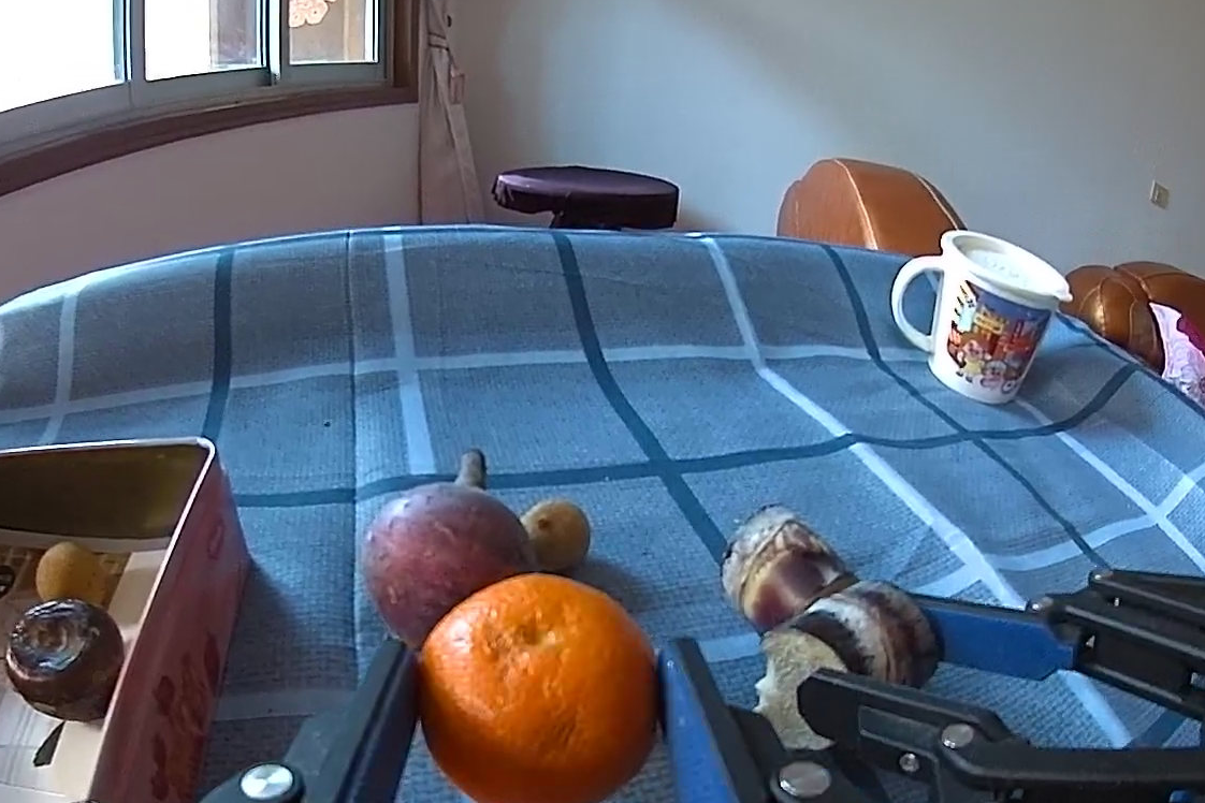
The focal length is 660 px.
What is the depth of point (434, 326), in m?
0.354
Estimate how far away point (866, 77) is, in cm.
177.9
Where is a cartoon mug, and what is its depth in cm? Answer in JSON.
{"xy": [999, 295], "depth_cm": 32.2}
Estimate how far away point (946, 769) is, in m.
0.099
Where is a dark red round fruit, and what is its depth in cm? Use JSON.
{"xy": [438, 542], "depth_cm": 17.0}
